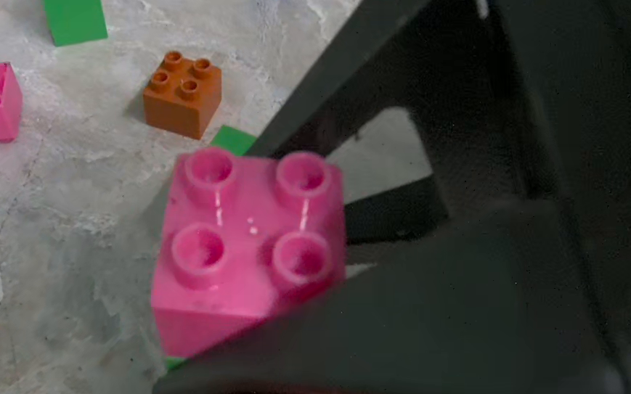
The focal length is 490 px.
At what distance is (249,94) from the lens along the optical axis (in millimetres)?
289

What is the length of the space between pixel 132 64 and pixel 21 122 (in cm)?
7.3

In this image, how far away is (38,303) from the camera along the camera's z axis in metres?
0.188

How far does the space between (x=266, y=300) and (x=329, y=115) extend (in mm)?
33

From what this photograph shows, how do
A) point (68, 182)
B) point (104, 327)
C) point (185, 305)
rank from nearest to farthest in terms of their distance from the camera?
point (185, 305)
point (104, 327)
point (68, 182)

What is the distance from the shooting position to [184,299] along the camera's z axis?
0.240ft

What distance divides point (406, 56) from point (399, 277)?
37 mm

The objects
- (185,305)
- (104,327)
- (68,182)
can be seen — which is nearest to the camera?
(185,305)

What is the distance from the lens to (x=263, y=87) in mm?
294

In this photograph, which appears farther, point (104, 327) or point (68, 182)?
point (68, 182)

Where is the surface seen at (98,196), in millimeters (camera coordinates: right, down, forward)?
(-107, -1, 229)

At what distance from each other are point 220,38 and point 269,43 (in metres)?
0.031

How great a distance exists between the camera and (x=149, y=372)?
17.9 cm

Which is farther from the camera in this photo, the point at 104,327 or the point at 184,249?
the point at 104,327

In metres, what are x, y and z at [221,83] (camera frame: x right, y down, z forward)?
(-0.053, -0.055, 0.272)

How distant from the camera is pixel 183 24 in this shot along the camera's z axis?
1.057 ft

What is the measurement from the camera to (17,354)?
0.566 feet

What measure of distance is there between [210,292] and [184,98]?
0.192m

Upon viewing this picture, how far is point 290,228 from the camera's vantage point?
0.270ft

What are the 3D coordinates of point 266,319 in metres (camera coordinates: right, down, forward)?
(-0.008, 0.018, 0.074)

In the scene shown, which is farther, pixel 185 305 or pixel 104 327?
pixel 104 327

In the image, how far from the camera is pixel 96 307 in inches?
7.55
